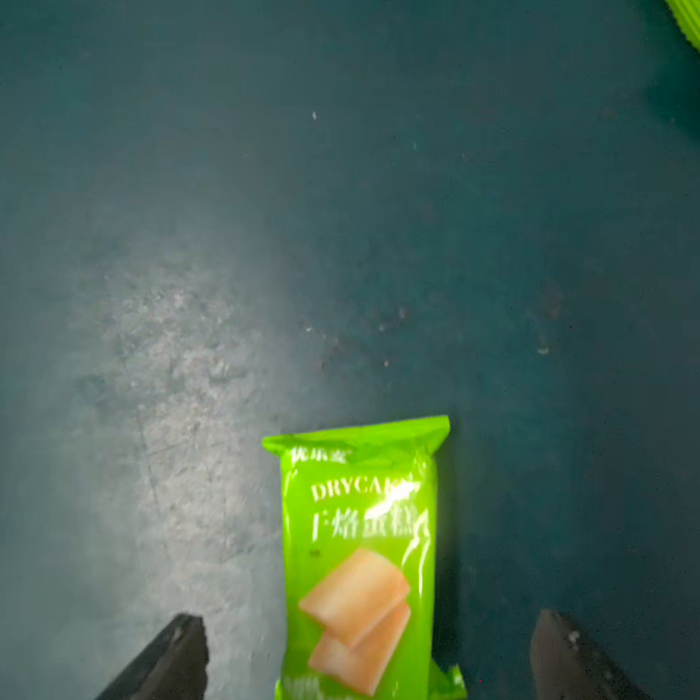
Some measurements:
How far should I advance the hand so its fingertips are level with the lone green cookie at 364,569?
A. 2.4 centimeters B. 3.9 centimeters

A.

